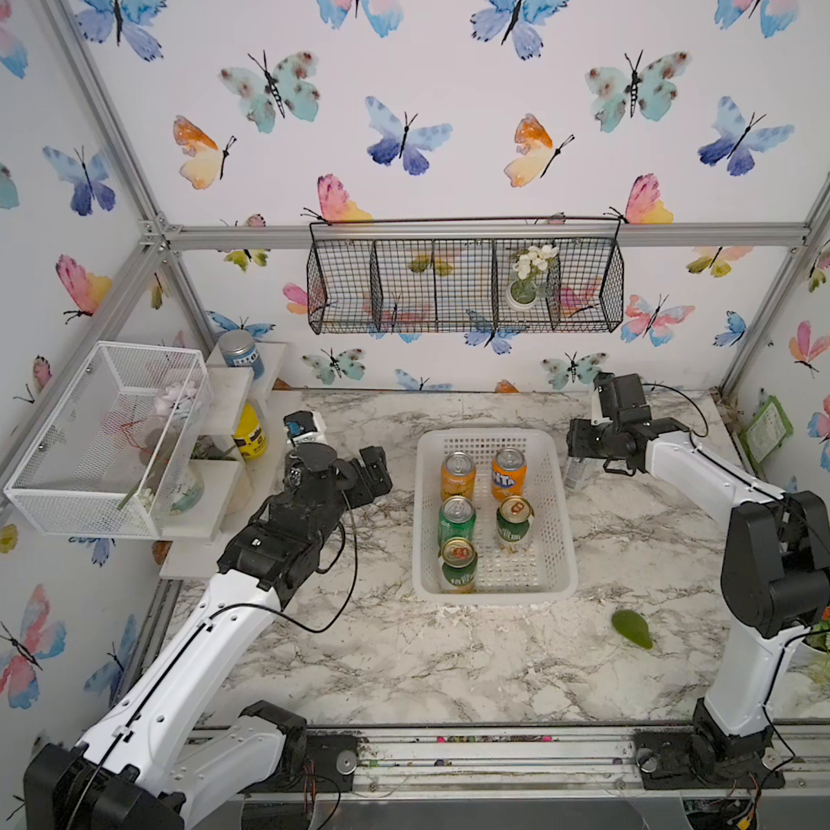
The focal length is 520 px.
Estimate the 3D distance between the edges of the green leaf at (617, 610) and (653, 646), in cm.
7.6
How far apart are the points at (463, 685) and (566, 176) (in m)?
0.867
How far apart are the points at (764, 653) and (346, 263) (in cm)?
87.7
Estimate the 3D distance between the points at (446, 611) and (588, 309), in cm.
68.1
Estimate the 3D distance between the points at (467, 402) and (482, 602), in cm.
48.1
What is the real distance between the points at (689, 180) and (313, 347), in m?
0.813
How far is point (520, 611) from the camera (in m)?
0.901
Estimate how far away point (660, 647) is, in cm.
86.1
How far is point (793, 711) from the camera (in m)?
0.801
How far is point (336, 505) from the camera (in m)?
0.642
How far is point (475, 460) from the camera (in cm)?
97.1
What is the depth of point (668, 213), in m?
0.950
